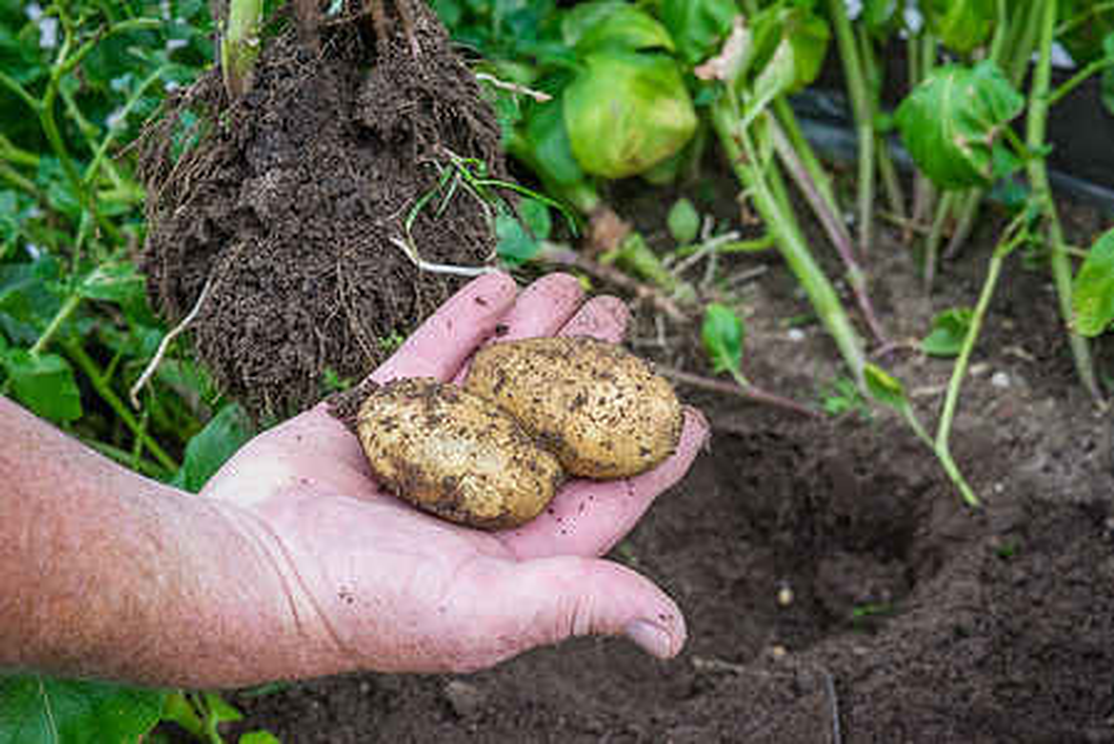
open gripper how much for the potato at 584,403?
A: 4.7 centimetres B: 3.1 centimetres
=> A: 4.7 centimetres
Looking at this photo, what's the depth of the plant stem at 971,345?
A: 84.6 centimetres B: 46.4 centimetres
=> A: 84.6 centimetres
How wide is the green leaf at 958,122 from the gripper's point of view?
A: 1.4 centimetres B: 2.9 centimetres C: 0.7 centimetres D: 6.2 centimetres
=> D: 6.2 centimetres
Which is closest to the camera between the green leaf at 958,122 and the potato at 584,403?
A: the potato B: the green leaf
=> A: the potato
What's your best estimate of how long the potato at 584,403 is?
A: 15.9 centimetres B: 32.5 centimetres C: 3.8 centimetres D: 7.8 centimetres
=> D: 7.8 centimetres
